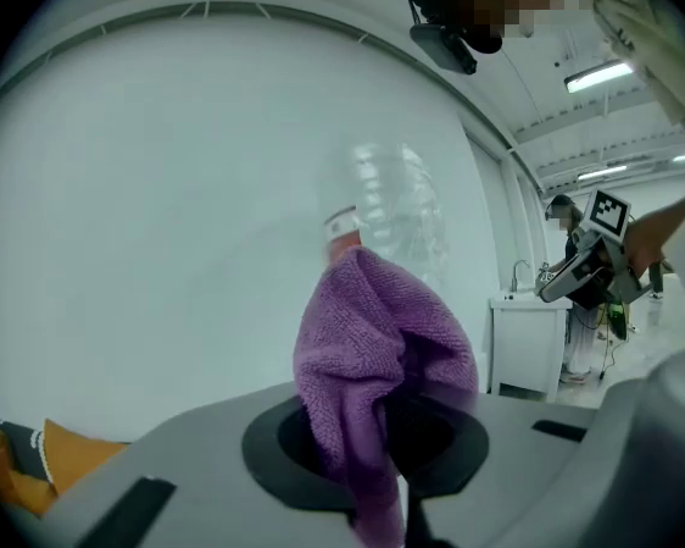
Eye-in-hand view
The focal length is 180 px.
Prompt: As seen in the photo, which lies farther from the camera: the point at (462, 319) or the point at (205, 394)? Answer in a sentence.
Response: I'd go with the point at (462, 319).

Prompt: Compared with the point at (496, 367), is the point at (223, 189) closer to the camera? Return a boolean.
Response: true

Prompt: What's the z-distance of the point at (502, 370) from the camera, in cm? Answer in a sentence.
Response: It's about 93.2 cm away.

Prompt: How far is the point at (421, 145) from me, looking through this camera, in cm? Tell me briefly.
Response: Estimated at 87.4 cm.

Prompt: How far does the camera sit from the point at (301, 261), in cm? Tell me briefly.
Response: Approximately 54.6 cm.

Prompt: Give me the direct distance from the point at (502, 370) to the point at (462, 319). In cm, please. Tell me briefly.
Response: Roughly 65.3 cm.

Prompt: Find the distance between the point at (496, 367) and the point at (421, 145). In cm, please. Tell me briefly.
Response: Around 157.5 cm, point to point.

